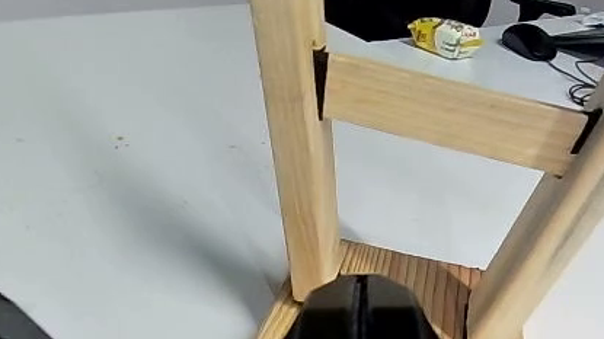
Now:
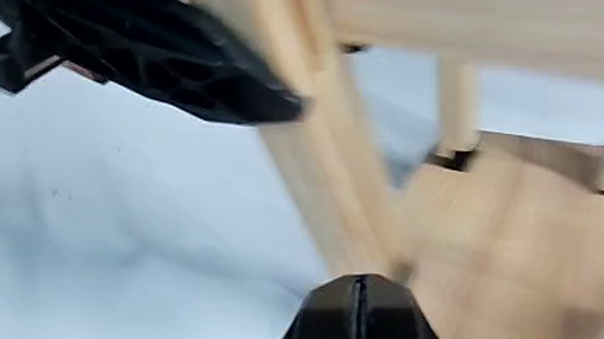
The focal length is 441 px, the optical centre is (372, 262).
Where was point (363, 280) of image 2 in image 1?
on the gripper
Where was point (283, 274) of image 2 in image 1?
out of view
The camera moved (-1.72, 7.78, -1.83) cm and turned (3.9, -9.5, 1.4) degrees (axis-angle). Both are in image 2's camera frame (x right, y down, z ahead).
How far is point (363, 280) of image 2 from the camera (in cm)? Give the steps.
Same point in image 1: it moves with the camera, so can't triangulate
Depth: about 9.3 cm
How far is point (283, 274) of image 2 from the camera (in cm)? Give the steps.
Same point in image 1: out of view, so can't triangulate
Depth: about 24.2 cm
